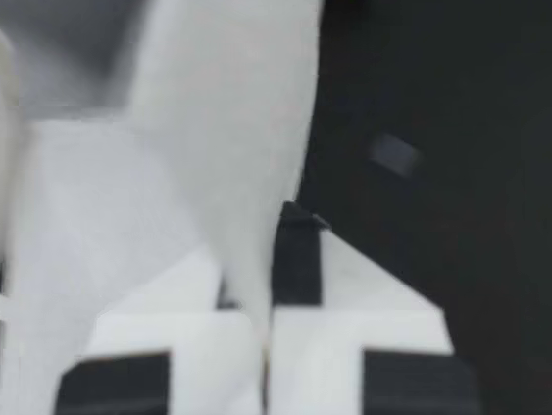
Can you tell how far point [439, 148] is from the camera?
Its depth is about 33.1 centimeters.
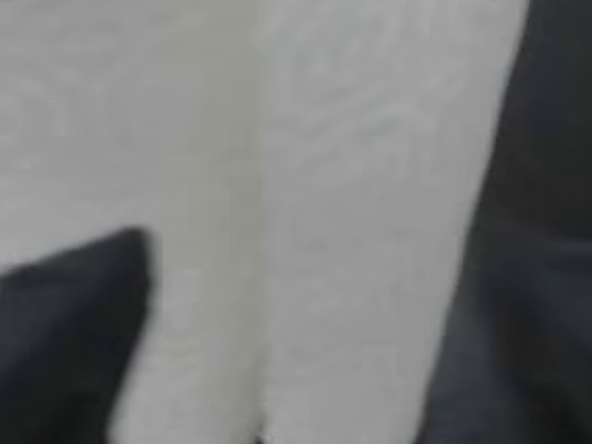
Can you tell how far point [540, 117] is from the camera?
Its depth is about 42.6 centimeters.
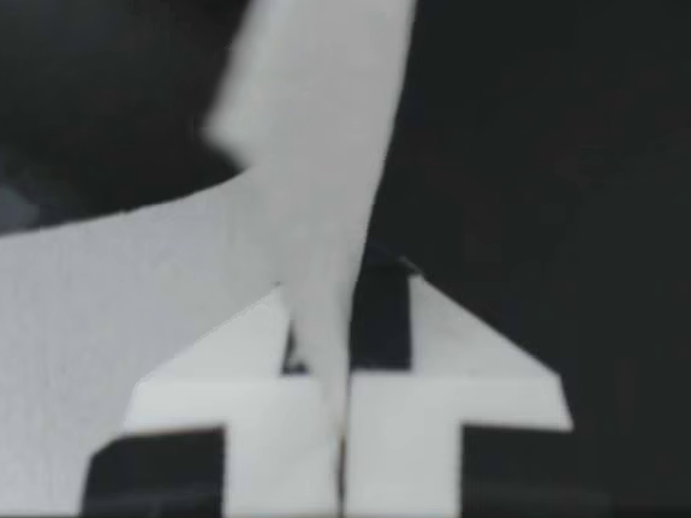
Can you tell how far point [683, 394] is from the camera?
Its depth is about 28.6 centimeters.
